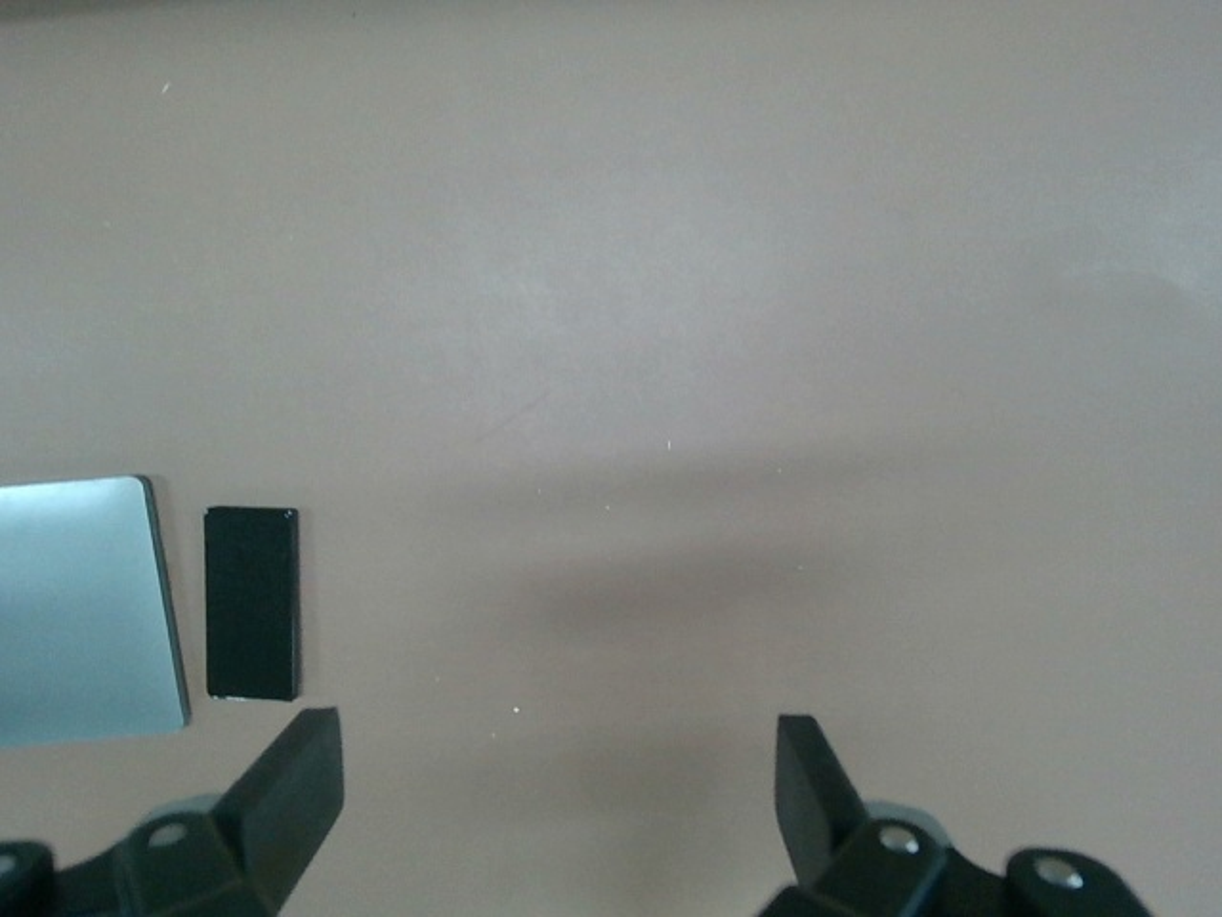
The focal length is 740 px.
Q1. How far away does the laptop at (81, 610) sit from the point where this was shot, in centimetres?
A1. around 58.1 cm

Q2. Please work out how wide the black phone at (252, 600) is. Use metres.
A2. around 0.076 m

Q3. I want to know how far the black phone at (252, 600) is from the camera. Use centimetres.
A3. around 58.1 cm

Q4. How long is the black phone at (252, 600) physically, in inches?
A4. around 6.2 in

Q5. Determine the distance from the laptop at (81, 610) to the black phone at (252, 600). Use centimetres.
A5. around 13.8 cm

